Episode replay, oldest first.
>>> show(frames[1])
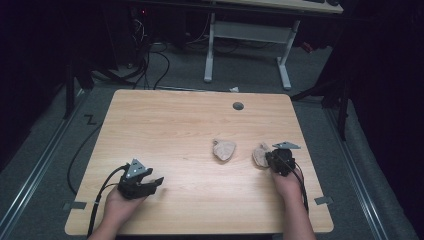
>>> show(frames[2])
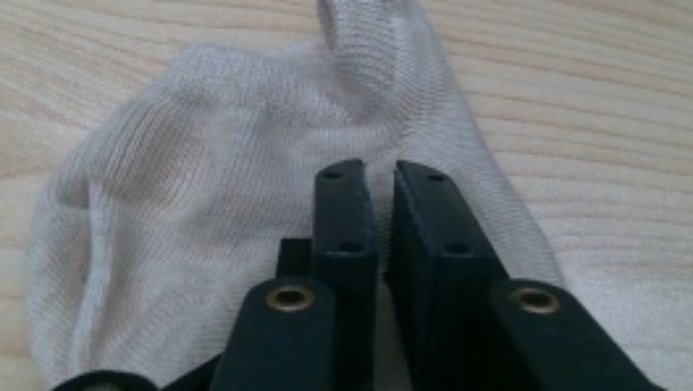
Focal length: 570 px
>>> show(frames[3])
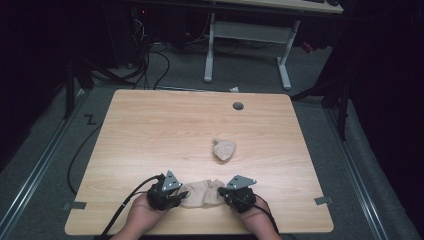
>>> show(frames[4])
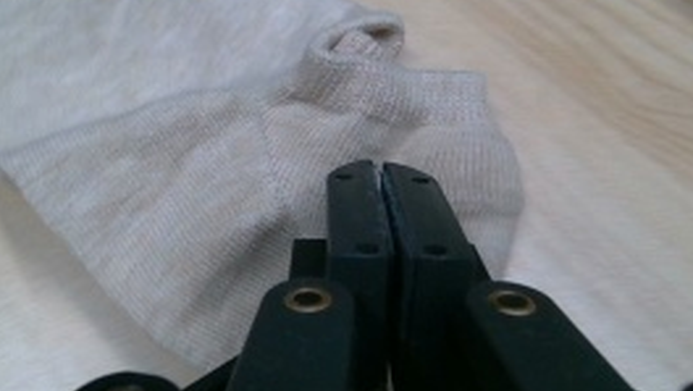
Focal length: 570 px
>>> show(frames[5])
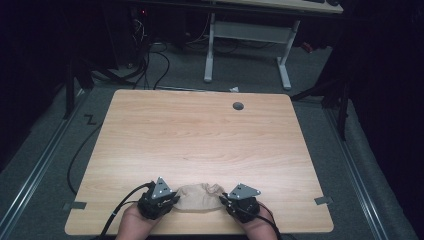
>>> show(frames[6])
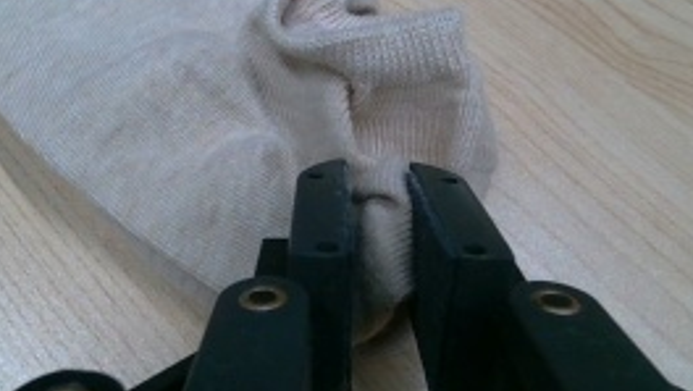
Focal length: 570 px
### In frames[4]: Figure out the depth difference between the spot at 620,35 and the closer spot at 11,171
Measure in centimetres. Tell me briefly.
That's about 3.9 centimetres.

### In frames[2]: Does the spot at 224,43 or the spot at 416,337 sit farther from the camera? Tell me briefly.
The spot at 224,43, by depth.

